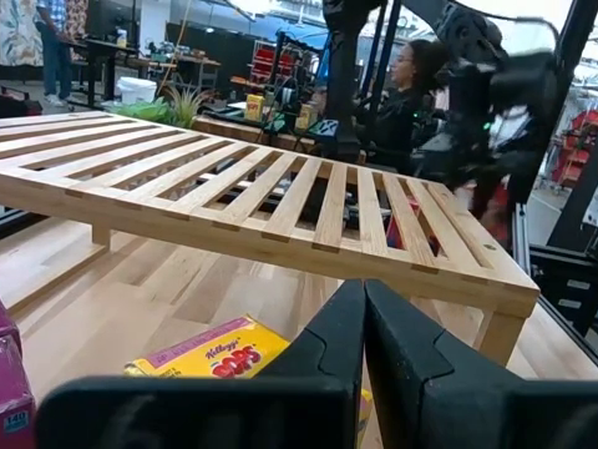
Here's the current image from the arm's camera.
Q1. When you look at this picture and think about how far things are from the camera, which would you say is nearer, the surface at [589, 77] or the surface at [587, 212]? Tell me briefly.
A1. The surface at [587, 212], it seems.

Q2. In this image, which is closer: the surface at [404, 430] or the surface at [340, 43]? Tell me briefly.
A2. The surface at [404, 430] is nearer.

Q3. Say whether the surface at [246, 197] is located less than 20 centimetres from the camera that shot this.
A3. no

Q4. Give the depth of the surface at [350, 248] relative to the camera. Tell me briefly.
A4. Depth: 22.5 centimetres.

Q5. What's the camera depth reading for the surface at [486, 155]? Tell me briefly.
A5. 56.4 centimetres from the camera.

